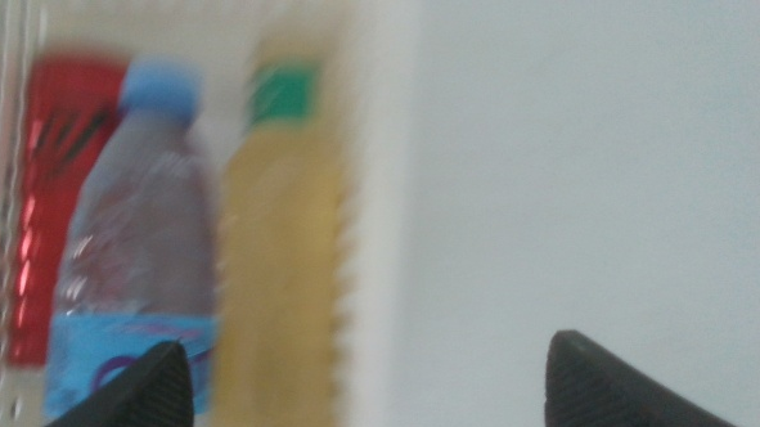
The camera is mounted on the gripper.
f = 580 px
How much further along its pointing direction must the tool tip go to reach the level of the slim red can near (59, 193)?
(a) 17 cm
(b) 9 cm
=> a
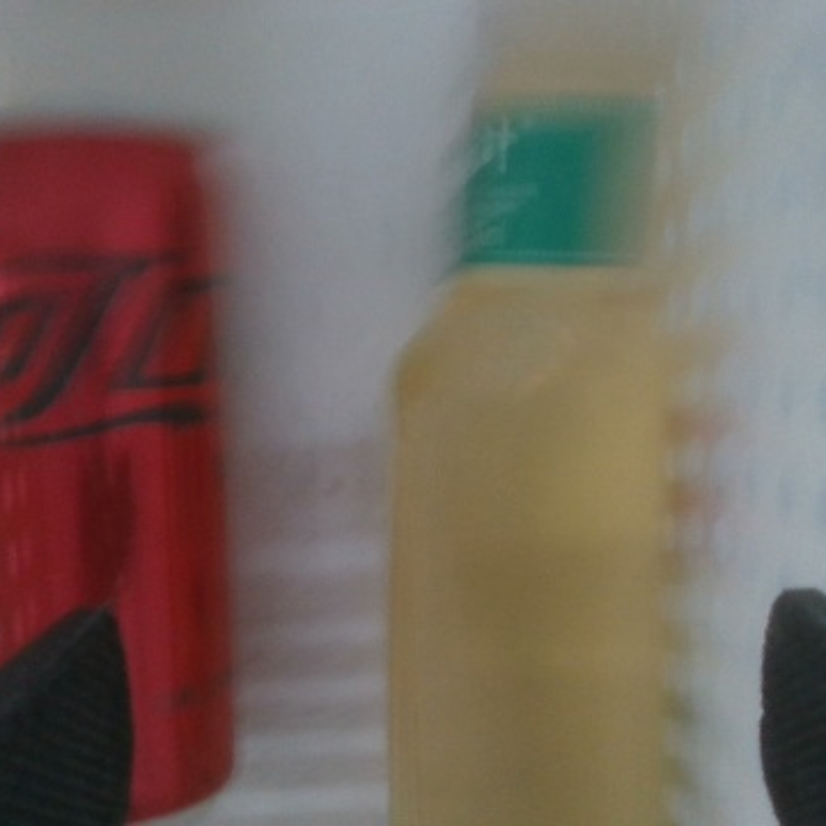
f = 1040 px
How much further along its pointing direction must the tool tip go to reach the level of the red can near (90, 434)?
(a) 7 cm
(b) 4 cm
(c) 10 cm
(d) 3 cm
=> c
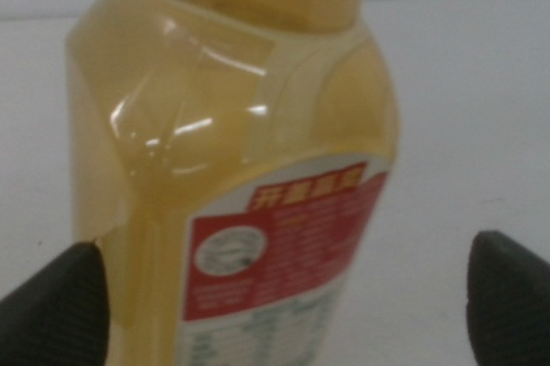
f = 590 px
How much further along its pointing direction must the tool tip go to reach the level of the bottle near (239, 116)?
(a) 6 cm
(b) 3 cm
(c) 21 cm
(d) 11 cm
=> c
